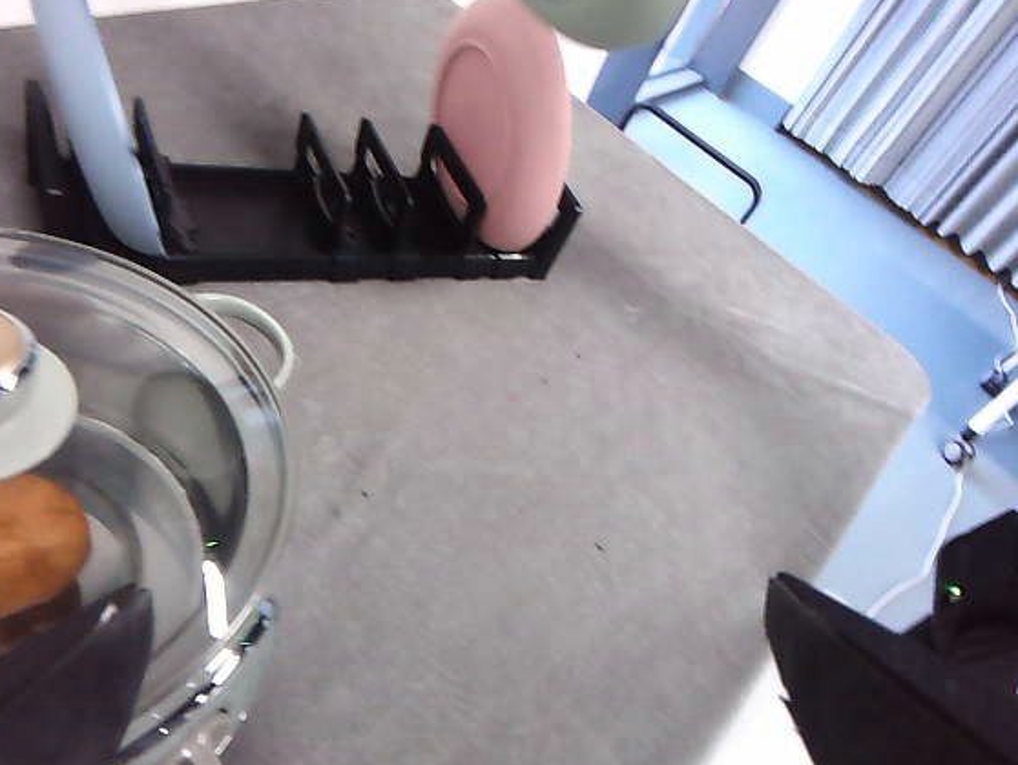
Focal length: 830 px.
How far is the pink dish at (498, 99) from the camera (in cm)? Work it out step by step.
True size ≈ 18.2 cm
Opposite edges: (478, 0), (531, 243)
Apparent size = √((531 - 478)² + (243 - 0)²) = 249 px
Distance from the camera = focal length · true size / apparent size = 830 · 18.2 / 249 = 60.7 cm
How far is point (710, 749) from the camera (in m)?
0.49
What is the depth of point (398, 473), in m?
0.55
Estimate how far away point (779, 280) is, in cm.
90.2
